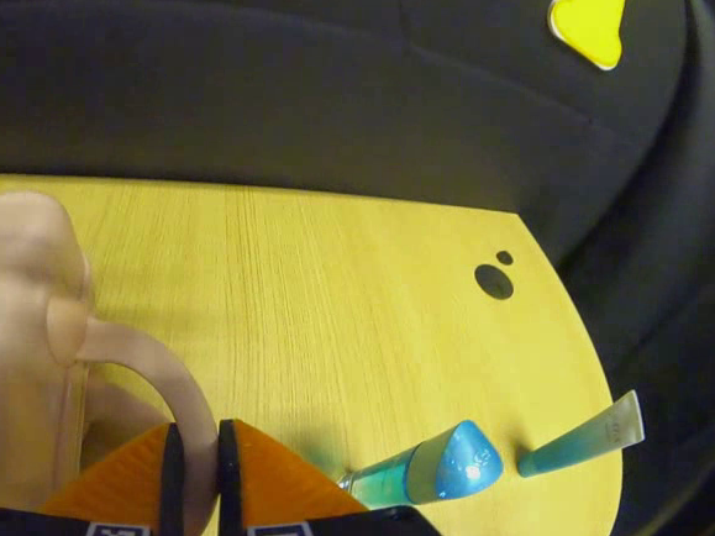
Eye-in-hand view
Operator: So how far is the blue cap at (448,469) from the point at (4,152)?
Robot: That's roughly 45.8 cm.
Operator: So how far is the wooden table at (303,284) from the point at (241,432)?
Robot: That's roughly 23.7 cm.
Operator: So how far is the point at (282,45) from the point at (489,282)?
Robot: That's roughly 34.9 cm.
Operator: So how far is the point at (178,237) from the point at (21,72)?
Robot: That's roughly 22.8 cm.
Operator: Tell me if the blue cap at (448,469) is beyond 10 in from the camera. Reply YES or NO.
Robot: NO.
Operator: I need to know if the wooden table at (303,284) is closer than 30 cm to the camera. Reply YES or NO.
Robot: NO.
